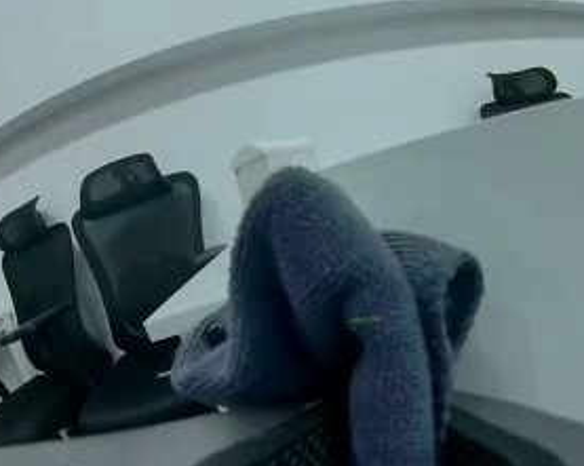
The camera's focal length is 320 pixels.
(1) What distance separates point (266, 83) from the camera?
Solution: 1.26 m.
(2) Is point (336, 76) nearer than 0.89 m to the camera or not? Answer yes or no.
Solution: No.
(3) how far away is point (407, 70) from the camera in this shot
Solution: 1.22 m.
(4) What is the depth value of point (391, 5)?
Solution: 1.08 m.
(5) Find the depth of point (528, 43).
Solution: 1.16 m.
